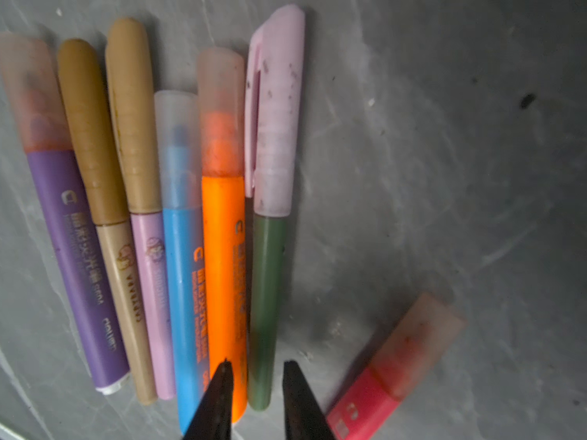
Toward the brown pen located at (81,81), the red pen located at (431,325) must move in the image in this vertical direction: up.
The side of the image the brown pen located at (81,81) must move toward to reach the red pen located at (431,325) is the right.
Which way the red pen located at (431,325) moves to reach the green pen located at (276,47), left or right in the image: left.
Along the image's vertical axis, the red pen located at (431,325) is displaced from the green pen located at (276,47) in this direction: down.
